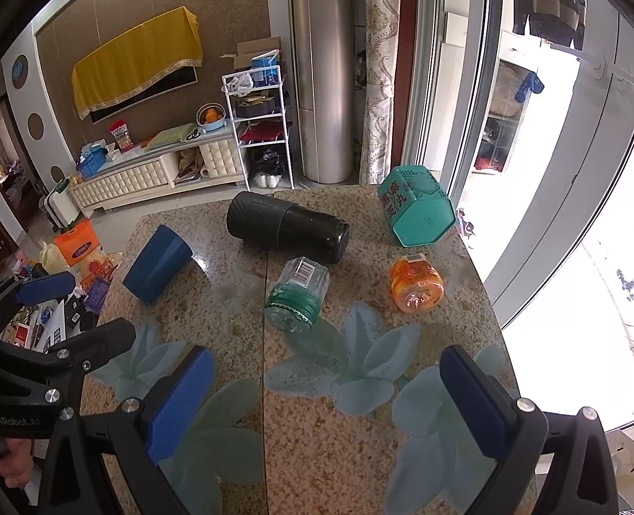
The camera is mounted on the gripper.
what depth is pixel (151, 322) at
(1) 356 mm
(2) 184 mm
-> 1
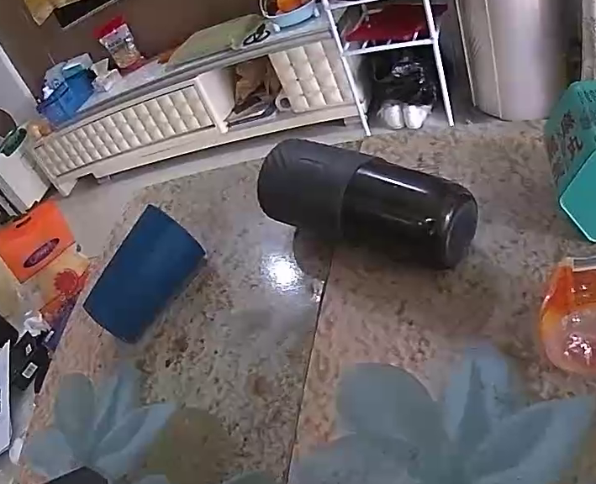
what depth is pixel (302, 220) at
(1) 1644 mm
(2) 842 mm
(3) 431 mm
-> 3
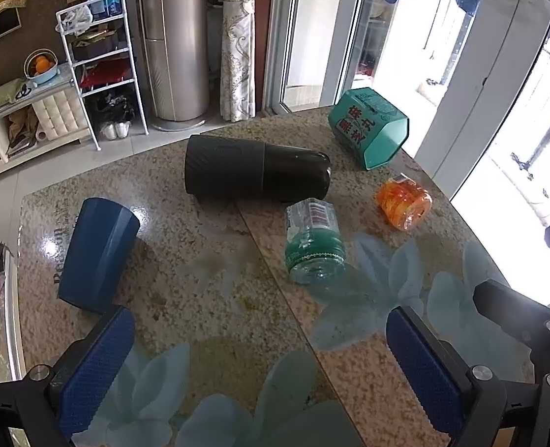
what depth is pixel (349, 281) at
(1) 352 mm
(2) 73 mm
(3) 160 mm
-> 1
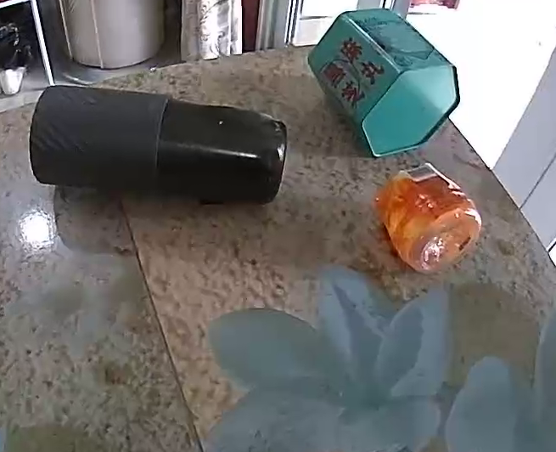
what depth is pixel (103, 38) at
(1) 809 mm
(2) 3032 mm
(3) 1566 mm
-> 3
